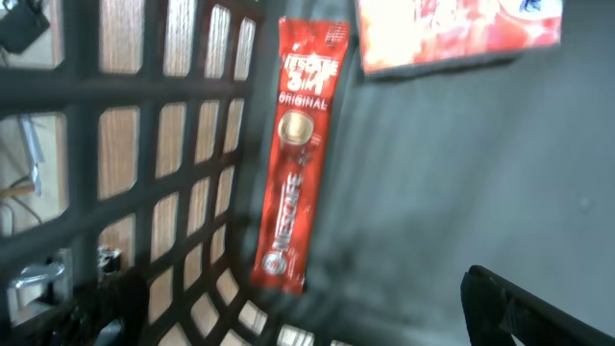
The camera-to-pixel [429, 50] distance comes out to 124 millimeters.
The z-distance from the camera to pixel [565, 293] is 169 millimeters.
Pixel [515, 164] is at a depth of 157 millimeters.
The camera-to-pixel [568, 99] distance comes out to 145 millimeters.
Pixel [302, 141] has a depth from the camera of 164 millimeters.
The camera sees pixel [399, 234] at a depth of 178 millimeters.
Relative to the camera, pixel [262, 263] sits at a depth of 189 millimeters.
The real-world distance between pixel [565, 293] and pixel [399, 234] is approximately 94 millimeters.
